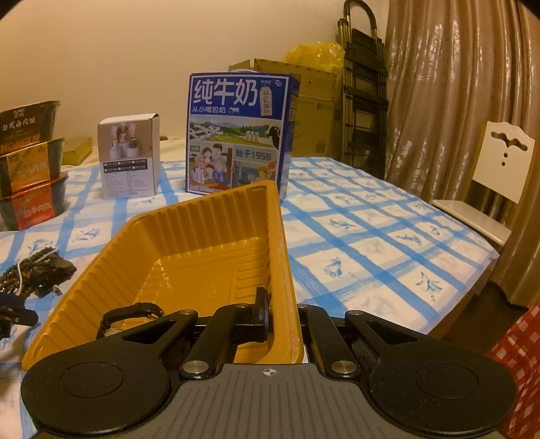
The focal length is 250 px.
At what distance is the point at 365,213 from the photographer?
1.859 ft

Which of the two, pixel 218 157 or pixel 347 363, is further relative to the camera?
pixel 218 157

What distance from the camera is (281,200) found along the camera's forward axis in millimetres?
559

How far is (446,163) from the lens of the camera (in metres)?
1.27

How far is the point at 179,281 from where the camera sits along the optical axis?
0.854 feet

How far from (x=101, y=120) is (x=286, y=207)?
1156 millimetres

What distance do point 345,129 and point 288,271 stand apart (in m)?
1.58

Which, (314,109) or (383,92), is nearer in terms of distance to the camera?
(314,109)

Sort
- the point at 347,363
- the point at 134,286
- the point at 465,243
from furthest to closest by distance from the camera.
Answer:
the point at 465,243
the point at 134,286
the point at 347,363

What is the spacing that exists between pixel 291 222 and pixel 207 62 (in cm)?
117.5

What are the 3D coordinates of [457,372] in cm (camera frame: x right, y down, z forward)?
(4.9, 3.6, 4.4)

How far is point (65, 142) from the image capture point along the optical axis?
87.9 centimetres

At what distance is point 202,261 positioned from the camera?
286 mm

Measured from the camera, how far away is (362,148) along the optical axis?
1.69 meters

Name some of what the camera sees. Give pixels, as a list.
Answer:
- red checked bag [520,365]
- white chair [500,176]

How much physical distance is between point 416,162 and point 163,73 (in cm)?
169.7

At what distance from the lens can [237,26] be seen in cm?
106.7

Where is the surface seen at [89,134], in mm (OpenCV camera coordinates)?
(-948, -525, 1005)
